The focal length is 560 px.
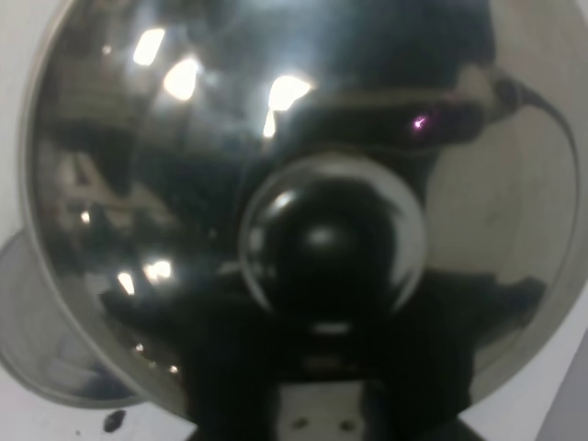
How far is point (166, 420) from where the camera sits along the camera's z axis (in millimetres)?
261

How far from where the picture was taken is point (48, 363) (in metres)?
0.225

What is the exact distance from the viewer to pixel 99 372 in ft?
0.765

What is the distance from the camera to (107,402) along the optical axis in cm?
24.2

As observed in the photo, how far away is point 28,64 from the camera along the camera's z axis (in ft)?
0.600

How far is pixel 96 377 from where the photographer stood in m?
0.234

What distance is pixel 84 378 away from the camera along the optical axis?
233 millimetres

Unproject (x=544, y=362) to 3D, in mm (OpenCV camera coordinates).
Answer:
(156, 89, 357)

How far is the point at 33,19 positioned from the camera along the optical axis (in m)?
0.179

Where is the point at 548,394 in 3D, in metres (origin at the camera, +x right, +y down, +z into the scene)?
(0.166, 0.114, 0.372)

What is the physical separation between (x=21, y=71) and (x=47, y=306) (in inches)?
3.42

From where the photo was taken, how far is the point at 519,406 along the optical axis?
365 mm

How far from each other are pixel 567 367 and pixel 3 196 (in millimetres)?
344

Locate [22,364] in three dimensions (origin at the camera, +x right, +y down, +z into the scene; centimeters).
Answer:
(-10.8, 5.6, 22.3)
